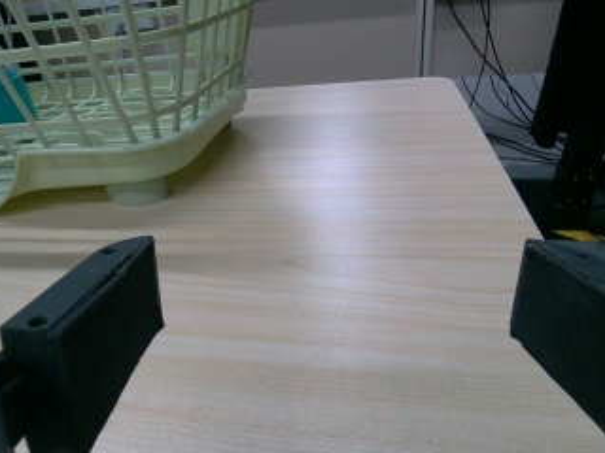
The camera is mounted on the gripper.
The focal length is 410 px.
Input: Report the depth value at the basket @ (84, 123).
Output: 254 millimeters or so.
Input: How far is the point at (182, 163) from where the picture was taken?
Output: The depth is 277 millimeters.
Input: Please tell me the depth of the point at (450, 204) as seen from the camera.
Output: 252 millimeters or so.
